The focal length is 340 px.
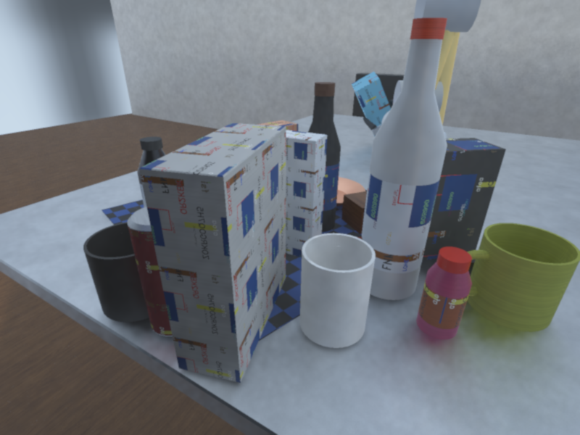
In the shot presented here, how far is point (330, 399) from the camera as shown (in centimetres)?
29.9

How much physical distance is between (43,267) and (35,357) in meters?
0.860

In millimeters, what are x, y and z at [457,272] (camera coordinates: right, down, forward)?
(164, 54, 331)

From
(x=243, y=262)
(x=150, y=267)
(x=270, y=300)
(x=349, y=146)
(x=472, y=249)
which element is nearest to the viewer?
(x=243, y=262)

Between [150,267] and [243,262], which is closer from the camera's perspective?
[243,262]

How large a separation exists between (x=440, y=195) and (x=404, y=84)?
17.5 cm

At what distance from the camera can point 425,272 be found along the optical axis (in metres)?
0.472

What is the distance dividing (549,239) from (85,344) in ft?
4.255

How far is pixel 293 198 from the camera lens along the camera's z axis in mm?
462

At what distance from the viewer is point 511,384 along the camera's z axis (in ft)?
1.032

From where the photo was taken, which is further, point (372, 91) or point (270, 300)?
point (372, 91)

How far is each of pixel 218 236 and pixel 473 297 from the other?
0.326 meters

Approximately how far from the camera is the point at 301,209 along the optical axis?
463 mm

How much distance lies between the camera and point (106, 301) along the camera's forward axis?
1.215 feet

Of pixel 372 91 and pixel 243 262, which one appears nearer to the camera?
pixel 243 262

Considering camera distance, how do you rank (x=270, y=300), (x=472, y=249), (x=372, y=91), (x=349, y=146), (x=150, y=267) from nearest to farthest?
(x=150, y=267)
(x=270, y=300)
(x=472, y=249)
(x=372, y=91)
(x=349, y=146)

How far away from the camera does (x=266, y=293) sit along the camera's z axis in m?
0.364

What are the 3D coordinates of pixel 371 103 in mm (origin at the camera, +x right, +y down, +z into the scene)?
(235, -329, 975)

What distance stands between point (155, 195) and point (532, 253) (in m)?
0.433

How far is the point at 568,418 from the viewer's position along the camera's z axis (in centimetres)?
28.6

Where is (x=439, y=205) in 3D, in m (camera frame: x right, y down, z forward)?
(0.202, -0.016, 0.457)

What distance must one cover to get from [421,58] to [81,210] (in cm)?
62.2

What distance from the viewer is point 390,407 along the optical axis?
0.962ft
